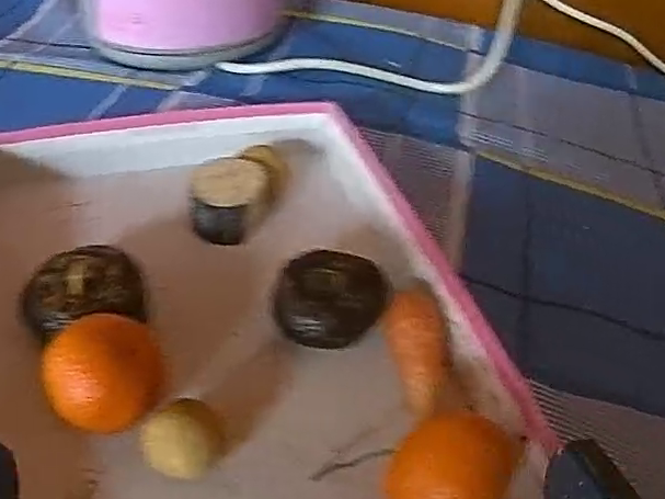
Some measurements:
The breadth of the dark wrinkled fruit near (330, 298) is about 4cm.
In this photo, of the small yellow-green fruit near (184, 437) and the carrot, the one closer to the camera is the small yellow-green fruit.
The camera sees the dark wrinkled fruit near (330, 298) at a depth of 24cm.
